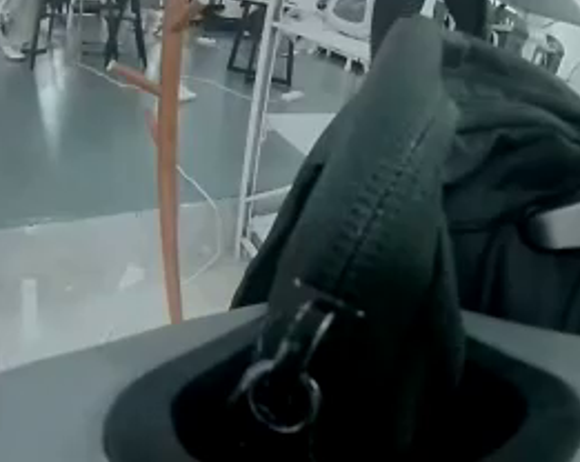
* **estimated 3D distance, the spot at pixel (214, 101) to the spot at pixel (225, 229):** 4 ft
* **the spot at pixel (127, 194) distance to camera:** 4 ft
* **the spot at pixel (127, 272) distance from lens:** 4 ft
* **depth at the spot at pixel (214, 101):** 7 ft
* **Euclidean distance the spot at pixel (127, 272) to the bag at (394, 225):** 5 ft
* **depth of the spot at pixel (234, 209):** 5 ft
* **d(the spot at pixel (165, 138), the spot at pixel (141, 223)):** 3 ft
* **deeper of the spot at pixel (225, 229) and the bag at (394, 225):** The spot at pixel (225, 229)
